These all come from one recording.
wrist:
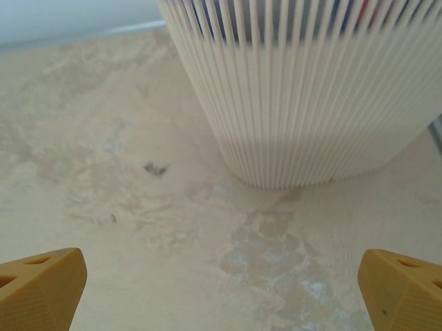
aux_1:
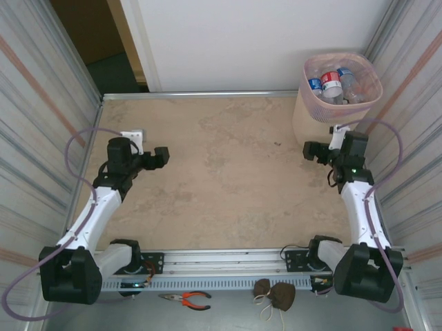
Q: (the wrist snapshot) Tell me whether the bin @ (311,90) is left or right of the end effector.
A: Right
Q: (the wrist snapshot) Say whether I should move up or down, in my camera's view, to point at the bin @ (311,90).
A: Up
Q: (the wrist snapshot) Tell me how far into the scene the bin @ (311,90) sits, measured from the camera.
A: 165mm
